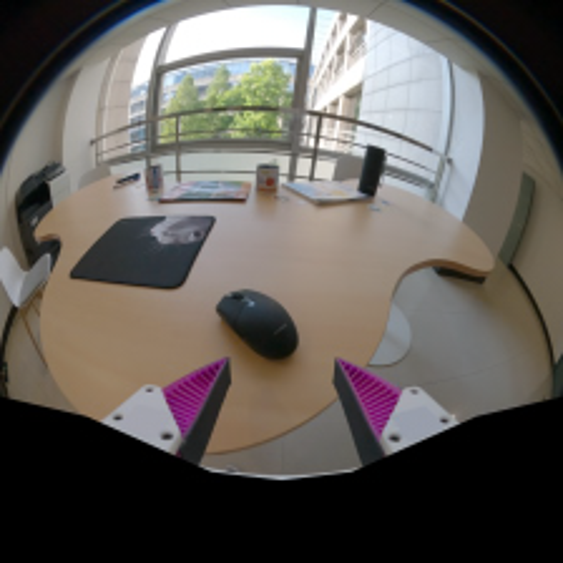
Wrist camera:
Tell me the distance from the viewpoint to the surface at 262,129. It's roughly 162.1 centimeters from the lens.
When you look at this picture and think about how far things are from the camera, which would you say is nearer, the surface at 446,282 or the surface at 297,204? The surface at 297,204 is nearer the lens.
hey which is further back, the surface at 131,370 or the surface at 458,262 The surface at 458,262 is further.
